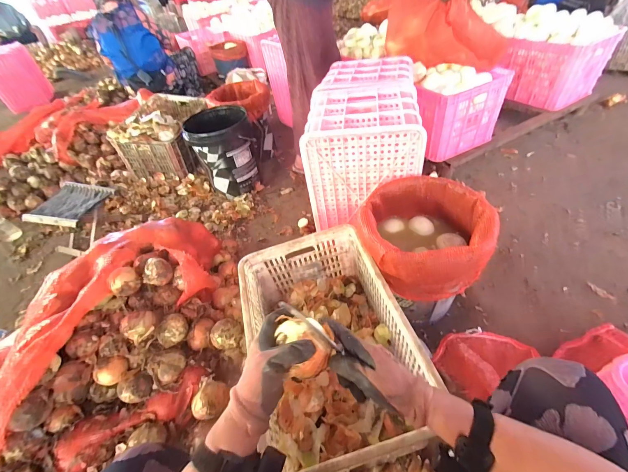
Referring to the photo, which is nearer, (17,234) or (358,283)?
(358,283)

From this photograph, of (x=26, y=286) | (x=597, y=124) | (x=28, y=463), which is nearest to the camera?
(x=28, y=463)

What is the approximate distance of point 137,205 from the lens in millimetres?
1475

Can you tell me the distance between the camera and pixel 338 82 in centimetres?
100.2

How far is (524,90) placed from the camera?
1.526 metres

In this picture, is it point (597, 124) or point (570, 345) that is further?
point (597, 124)

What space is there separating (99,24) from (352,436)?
239.8cm

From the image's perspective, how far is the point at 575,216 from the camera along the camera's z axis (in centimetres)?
116.3

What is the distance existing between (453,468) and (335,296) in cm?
61.9

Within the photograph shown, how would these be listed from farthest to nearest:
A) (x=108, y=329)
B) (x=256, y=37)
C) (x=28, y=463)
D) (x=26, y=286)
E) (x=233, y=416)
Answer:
(x=256, y=37) → (x=26, y=286) → (x=108, y=329) → (x=28, y=463) → (x=233, y=416)

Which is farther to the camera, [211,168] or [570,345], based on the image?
[211,168]

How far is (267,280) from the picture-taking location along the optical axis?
2.943 feet

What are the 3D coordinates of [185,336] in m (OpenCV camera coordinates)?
(-0.357, 0.281, 0.783)

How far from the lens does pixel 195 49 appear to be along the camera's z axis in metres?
2.278

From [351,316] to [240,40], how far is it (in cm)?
239.5

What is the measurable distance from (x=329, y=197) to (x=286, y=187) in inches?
23.08

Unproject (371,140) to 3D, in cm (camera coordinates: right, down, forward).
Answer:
(16.1, -26.4, 77.7)

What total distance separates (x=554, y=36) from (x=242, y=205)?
5.571 ft

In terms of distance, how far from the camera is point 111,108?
1698 mm

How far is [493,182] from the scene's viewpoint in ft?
4.415

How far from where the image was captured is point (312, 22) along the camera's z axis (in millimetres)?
1073

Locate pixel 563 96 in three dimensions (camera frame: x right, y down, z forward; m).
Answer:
(1.286, -0.716, 1.437)

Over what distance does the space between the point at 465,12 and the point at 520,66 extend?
0.738 metres
